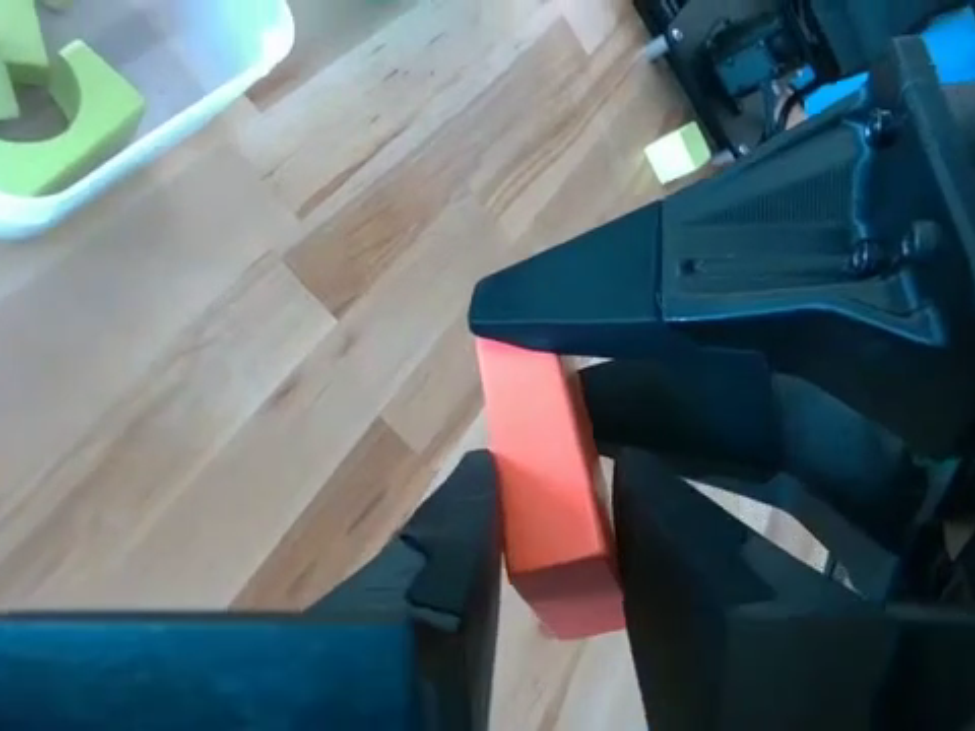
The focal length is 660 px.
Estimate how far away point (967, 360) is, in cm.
9.3
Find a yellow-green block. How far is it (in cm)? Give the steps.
Position in the image: (679, 153)
Edges: (652, 167), (706, 140)
Size in pixels = √((706 - 652)² + (167 - 140)²) = 60 px
Actual size ≈ 4.4 cm
Distance = focal length · actual size / size in pixels = 660 · 4.4 / 60 = 48.4 cm
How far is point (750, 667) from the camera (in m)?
0.06
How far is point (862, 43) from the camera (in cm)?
46.3
